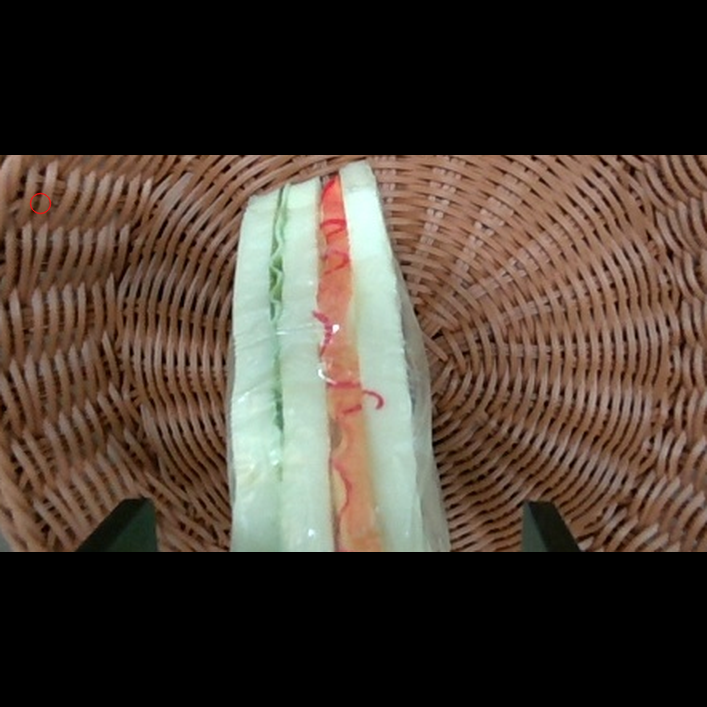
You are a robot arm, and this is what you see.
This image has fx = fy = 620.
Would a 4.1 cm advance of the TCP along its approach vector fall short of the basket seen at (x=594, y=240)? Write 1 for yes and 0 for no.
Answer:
1
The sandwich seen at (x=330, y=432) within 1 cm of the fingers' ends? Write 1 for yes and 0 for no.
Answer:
0
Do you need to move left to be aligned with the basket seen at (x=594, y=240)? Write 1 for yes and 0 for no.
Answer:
0
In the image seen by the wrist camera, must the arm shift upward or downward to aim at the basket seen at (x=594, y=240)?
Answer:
up
